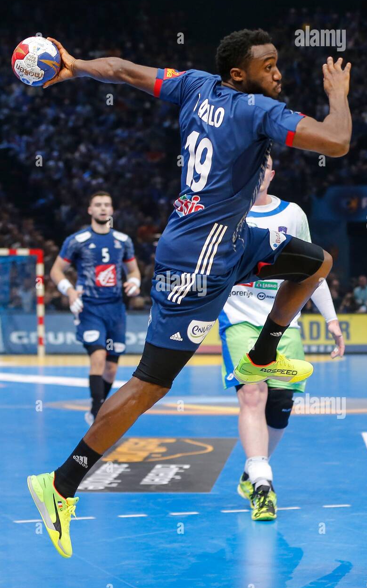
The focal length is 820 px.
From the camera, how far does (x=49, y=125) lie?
920 inches

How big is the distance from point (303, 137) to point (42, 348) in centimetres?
1444

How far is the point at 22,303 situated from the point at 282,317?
1414cm

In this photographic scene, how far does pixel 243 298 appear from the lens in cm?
610

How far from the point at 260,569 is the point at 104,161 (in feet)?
63.7

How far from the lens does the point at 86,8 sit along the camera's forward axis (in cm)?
2546

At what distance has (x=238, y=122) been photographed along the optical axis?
3894mm

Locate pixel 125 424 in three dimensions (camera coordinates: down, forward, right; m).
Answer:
(0.65, 4.06, -0.29)

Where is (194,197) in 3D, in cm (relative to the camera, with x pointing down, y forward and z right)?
(-48, 408, 5)

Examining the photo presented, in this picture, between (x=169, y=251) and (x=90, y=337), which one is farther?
(x=90, y=337)

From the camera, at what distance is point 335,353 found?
5.62 m

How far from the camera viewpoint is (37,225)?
22.4 meters

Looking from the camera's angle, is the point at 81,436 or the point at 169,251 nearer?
the point at 169,251

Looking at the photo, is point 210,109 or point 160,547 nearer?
point 210,109

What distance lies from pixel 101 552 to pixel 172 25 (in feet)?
74.3

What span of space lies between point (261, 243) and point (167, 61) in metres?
21.0

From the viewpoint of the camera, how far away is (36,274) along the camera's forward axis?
1851cm

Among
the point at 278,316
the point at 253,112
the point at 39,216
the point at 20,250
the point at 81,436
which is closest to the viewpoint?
the point at 253,112

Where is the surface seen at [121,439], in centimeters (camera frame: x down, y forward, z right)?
(145, 813, -62)

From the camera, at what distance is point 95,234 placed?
32.3 feet

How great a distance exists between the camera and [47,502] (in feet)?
13.5

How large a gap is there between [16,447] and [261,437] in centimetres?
301

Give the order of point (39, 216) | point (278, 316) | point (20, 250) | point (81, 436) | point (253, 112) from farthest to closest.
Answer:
point (39, 216) > point (20, 250) > point (81, 436) > point (278, 316) > point (253, 112)
